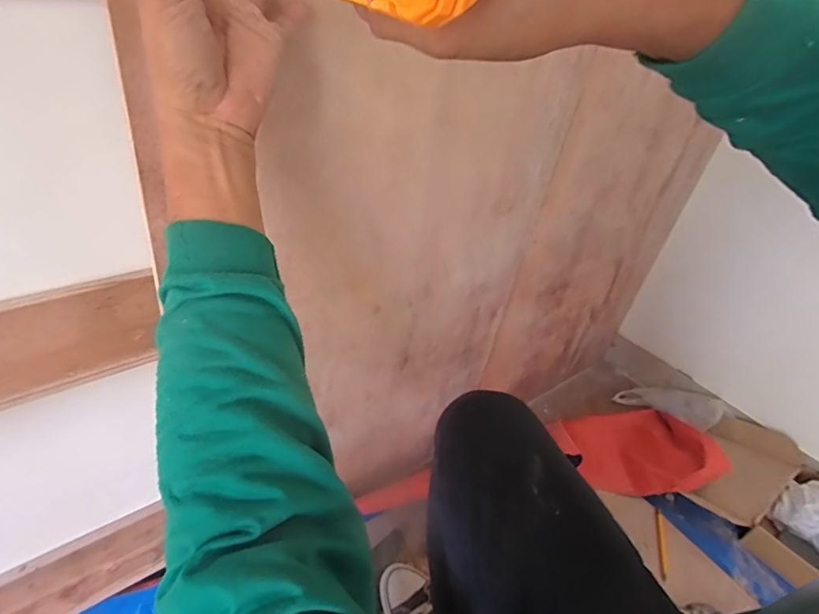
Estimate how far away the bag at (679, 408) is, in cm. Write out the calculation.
Opposite edges: (619, 391), (717, 424)
True size ~ 27.1 cm
Apparent size = sqrt((717 - 619)**2 + (424 - 391)**2) = 103 px
Focal length ~ 480 px
Depth = focal length * true size / apparent size = 480 * 27.1 / 103 = 126.3 cm
